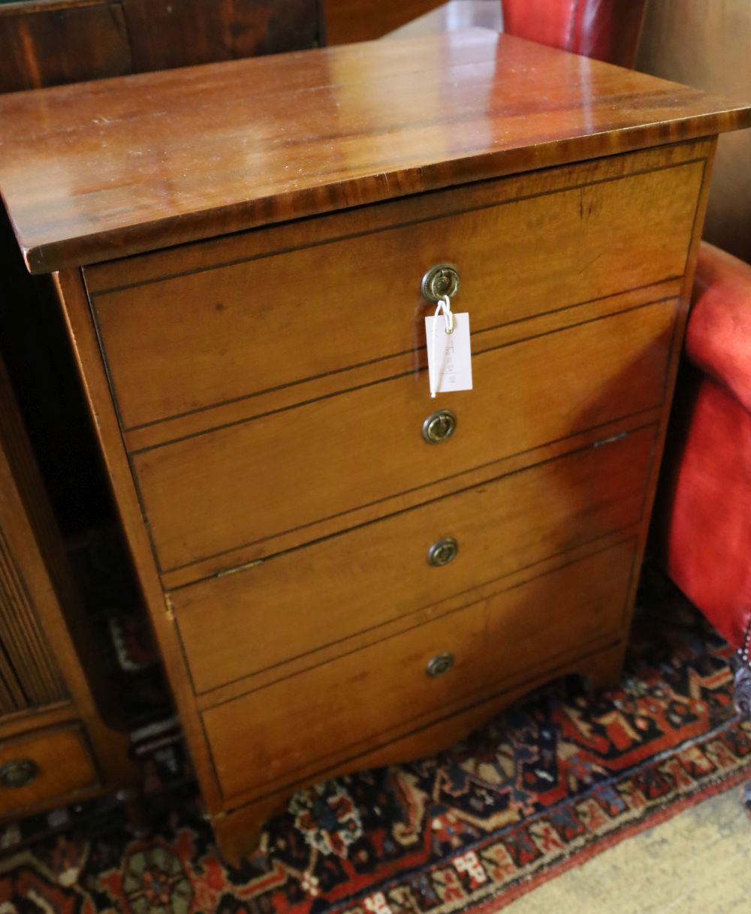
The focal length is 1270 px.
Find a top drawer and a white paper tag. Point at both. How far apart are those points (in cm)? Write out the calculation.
Top drawer: at (383, 276), depth ≈ 109.1 cm
White paper tag: at (450, 354), depth ≈ 114.7 cm
Gap across the image ≈ 8.8 cm
Depth gap = 114.7 − 109.1 = 5.6 cm
Straight-line distance = √(gap across the image² + depth gap²) = √(8.8² + 5.6²) = 10.4 cm
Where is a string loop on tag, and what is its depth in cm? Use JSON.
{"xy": [448, 330], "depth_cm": 113.3}
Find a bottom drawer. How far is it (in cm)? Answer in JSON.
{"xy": [416, 673], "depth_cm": 139.1}
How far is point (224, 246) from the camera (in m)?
1.019
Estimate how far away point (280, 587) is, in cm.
122.5
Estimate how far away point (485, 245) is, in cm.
111.6
